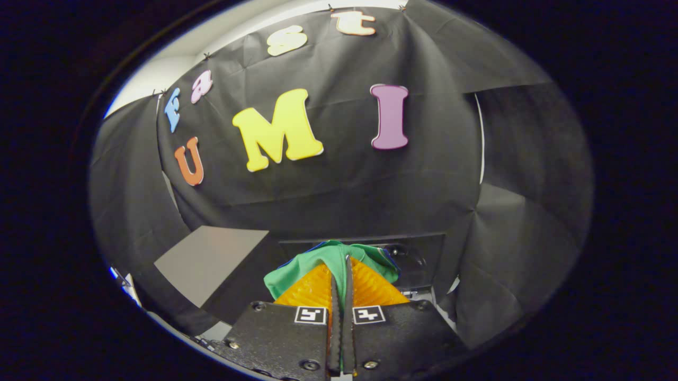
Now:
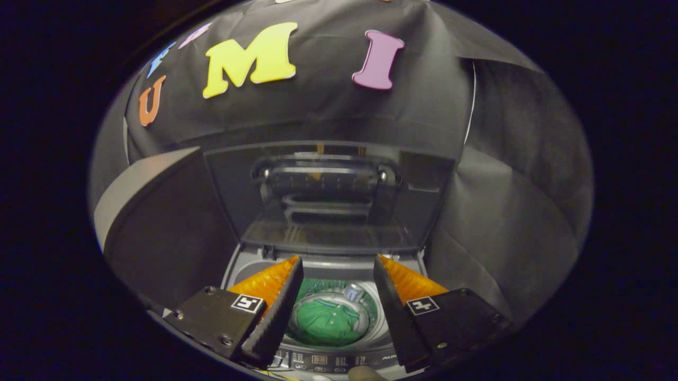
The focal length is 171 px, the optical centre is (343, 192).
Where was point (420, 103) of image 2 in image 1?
[435, 155]
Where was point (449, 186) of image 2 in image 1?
[472, 224]
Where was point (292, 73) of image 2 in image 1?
[321, 149]
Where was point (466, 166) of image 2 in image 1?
[484, 203]
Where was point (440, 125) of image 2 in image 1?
[456, 171]
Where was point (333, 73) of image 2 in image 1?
[355, 142]
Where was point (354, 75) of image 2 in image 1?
[373, 140]
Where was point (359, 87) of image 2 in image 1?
[380, 151]
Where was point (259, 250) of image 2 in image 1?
hidden
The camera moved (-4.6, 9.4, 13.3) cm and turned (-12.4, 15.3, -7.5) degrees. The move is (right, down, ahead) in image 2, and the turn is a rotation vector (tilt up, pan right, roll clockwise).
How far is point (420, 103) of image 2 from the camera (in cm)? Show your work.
Same point in image 1: (435, 155)
Lens distortion: too large to triangulate
Estimated depth: about 46.0 cm
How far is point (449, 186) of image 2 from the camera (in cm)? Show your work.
Same point in image 1: (472, 224)
Lens distortion: too large to triangulate
Estimated depth: about 56.4 cm
